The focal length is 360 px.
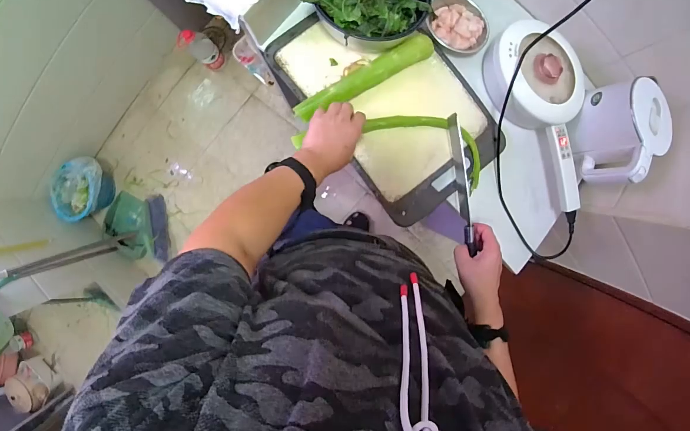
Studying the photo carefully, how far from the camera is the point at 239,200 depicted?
380 millimetres

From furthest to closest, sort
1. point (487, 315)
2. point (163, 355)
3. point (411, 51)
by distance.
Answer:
point (411, 51), point (487, 315), point (163, 355)

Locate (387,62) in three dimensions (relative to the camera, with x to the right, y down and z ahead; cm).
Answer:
(8.6, -26.8, 59.9)

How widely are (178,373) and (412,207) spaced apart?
530 mm

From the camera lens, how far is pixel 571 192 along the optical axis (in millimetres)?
581

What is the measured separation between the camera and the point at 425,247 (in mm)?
1352

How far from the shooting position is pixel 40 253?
86.8 centimetres

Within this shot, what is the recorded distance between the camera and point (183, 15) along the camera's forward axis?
3.683 ft

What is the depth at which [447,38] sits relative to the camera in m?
0.621

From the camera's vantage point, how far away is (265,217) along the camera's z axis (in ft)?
1.327

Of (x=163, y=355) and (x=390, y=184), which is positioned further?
(x=390, y=184)

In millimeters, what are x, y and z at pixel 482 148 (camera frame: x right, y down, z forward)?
(267, -124, 645)

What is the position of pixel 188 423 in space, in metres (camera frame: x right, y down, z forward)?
(-0.081, 0.116, 0.162)

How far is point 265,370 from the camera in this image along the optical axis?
21.5cm

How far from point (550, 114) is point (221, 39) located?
3.981ft

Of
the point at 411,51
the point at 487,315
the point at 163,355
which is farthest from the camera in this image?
the point at 411,51

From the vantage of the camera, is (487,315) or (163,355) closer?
(163,355)

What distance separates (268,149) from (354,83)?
0.836 meters

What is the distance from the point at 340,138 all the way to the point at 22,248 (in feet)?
3.364

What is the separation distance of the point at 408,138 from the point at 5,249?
1.100 meters

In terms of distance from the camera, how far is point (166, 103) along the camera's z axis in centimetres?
128.7

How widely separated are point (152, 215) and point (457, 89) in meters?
1.145

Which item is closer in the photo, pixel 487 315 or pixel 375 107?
pixel 487 315
